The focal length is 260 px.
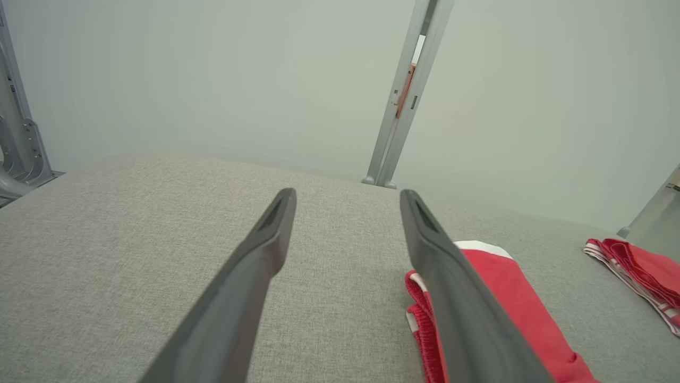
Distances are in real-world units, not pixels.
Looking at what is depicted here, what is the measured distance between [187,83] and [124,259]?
0.570 m

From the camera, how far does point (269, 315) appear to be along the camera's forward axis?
215 millimetres

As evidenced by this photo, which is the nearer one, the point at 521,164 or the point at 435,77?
the point at 435,77

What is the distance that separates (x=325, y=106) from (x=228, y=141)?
293mm

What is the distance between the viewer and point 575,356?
0.669 ft

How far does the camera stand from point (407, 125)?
714 mm

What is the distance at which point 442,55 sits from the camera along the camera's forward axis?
0.629 meters

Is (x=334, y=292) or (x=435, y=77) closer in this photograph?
(x=334, y=292)

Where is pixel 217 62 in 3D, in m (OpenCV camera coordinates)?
(-0.305, -0.300, 0.633)

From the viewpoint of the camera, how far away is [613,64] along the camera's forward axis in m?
0.637

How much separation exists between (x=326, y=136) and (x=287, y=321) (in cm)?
57.4

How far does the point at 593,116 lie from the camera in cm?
70.3

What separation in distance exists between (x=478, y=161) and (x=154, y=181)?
78.8 cm

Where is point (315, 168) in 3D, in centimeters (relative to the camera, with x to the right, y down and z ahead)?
(-7.3, -4.3, 77.7)

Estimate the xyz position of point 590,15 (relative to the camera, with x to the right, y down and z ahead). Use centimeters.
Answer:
(60.3, -40.4, 58.5)

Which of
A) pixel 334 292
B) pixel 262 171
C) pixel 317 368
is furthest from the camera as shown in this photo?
pixel 262 171

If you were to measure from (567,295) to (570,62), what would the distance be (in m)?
0.634

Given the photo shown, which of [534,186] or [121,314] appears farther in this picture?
[534,186]

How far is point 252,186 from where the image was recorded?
1.237 feet

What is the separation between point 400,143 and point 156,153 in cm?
57.8

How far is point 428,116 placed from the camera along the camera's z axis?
70.0 centimetres

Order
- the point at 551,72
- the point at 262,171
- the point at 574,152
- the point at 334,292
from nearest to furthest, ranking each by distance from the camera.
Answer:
the point at 334,292 → the point at 262,171 → the point at 551,72 → the point at 574,152

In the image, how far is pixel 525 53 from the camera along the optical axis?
0.627m
